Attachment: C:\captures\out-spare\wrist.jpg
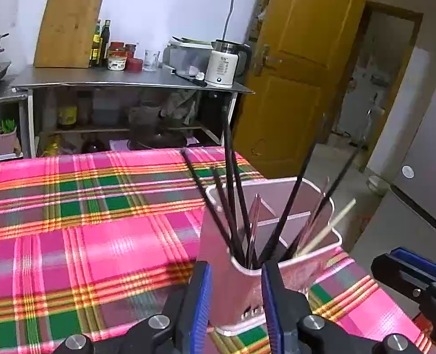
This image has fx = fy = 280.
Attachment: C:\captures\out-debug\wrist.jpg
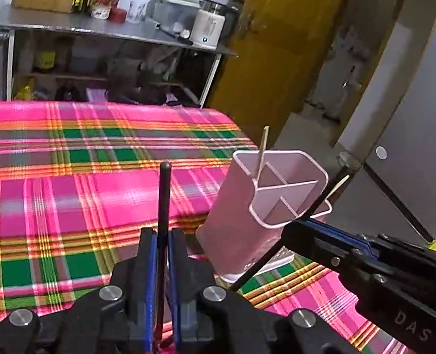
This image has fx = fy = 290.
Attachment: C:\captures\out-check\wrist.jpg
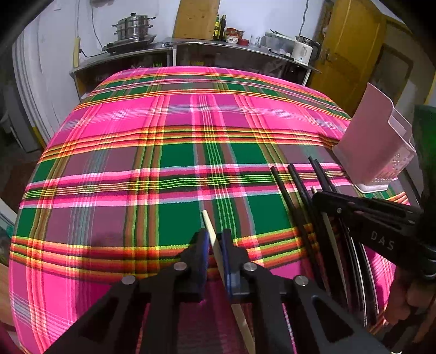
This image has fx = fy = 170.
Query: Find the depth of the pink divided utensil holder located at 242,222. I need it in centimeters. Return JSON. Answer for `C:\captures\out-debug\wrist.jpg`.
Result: {"answer_cm": 33.4}
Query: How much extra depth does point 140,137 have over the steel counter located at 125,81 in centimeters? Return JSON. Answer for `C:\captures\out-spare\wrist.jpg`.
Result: {"answer_cm": 33.8}
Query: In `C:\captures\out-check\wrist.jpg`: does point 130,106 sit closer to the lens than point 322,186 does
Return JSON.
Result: {"answer": false}
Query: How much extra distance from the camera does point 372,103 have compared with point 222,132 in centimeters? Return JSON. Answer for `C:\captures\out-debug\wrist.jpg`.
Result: {"answer_cm": 201.6}
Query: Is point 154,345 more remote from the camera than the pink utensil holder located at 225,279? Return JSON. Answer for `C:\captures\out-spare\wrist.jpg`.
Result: {"answer": false}
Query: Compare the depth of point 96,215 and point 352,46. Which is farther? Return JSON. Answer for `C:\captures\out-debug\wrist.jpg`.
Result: {"answer": "point 352,46"}
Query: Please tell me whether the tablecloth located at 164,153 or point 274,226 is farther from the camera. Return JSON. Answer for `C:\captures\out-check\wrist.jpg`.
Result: {"answer": "tablecloth located at 164,153"}
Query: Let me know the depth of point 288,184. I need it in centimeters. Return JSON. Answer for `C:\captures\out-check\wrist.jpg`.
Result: {"answer_cm": 17.0}
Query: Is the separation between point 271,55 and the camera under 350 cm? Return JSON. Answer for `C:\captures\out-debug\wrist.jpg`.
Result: {"answer": true}
